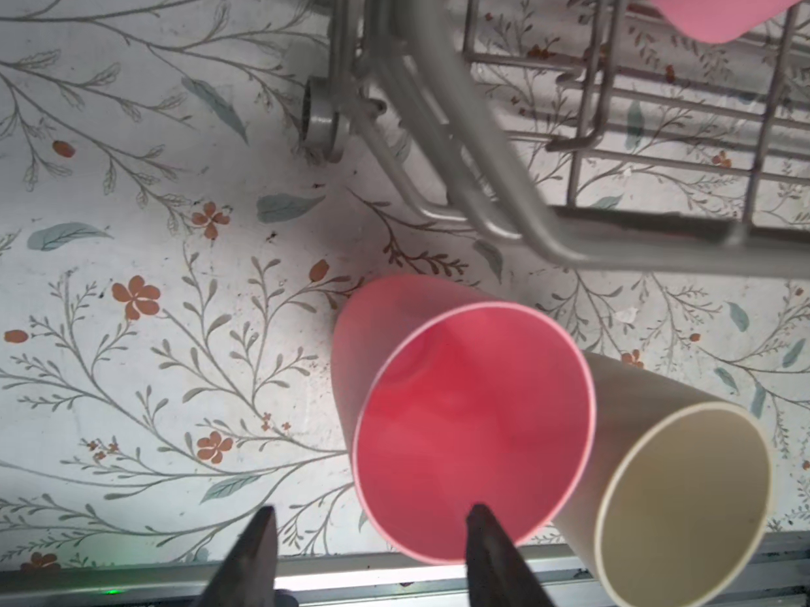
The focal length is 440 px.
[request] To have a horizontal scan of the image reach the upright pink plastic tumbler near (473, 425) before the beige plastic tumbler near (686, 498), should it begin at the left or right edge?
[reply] Left
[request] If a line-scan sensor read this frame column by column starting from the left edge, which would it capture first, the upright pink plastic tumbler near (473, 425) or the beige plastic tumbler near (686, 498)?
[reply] The upright pink plastic tumbler
